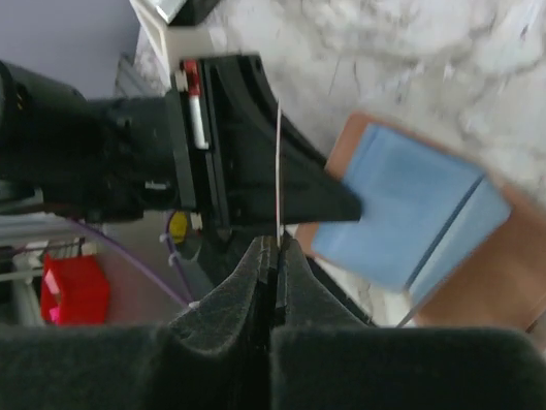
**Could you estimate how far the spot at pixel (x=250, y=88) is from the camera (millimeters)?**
Roughly 268 mm

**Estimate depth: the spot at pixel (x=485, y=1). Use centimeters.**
Roughly 24 cm

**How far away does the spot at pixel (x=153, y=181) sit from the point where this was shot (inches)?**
Roughly 11 in

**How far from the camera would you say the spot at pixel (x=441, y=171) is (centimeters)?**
Roughly 24 cm

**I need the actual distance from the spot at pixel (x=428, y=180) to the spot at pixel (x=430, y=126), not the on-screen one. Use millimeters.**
Roughly 49 mm

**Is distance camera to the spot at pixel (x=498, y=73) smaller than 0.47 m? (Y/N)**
Y

